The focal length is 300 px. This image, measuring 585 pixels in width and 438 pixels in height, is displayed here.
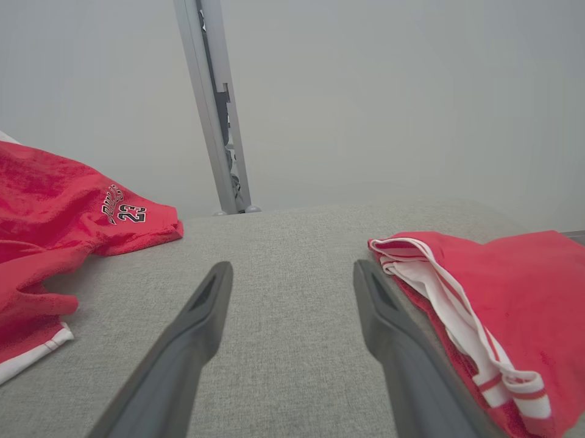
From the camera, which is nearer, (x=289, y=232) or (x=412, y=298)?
(x=412, y=298)

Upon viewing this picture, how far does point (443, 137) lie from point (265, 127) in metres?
0.385

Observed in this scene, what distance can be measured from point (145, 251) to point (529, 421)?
32.7 centimetres

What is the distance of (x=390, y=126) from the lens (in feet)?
2.096

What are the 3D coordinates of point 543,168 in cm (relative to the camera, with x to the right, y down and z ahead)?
(59.8, -11.9, 71.0)

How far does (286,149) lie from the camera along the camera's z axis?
0.650 meters

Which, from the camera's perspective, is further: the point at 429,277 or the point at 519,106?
the point at 519,106

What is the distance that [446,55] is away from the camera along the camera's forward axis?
0.578m

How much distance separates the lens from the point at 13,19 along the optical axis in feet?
1.584

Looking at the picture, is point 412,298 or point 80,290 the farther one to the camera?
point 80,290

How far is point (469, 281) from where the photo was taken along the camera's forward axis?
19.9 centimetres

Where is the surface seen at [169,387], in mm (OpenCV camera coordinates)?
(-25, 34, 61)

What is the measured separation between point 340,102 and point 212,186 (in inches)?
12.83

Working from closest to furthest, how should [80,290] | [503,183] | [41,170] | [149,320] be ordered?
1. [149,320]
2. [80,290]
3. [41,170]
4. [503,183]

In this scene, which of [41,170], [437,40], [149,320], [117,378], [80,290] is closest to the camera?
[117,378]

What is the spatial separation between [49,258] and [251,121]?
1.507 ft

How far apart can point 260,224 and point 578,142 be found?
0.789 m

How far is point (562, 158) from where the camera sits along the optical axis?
69.9 centimetres

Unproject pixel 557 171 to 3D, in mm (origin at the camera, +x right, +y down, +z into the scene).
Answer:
(637, -114, 715)

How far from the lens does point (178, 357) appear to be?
67mm

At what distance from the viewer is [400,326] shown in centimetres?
7.7

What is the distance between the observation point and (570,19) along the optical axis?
0.558 metres

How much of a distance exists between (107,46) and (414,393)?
675 millimetres
